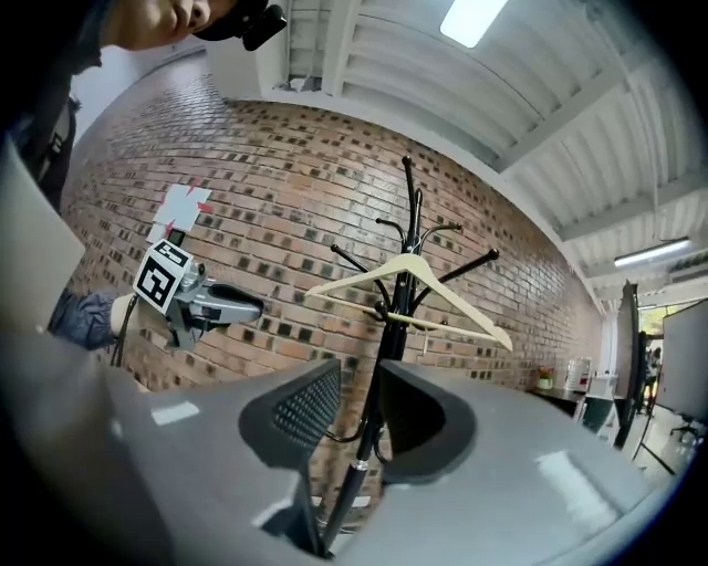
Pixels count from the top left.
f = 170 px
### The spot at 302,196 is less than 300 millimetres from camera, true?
No.

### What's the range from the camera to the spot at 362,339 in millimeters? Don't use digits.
Five hundred ninety-eight millimetres.

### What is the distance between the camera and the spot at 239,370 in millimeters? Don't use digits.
Four hundred seventy-nine millimetres.

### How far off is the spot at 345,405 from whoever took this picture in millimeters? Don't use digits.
Five hundred forty-three millimetres.

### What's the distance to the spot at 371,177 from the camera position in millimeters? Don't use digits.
Seven hundred twenty-three millimetres.

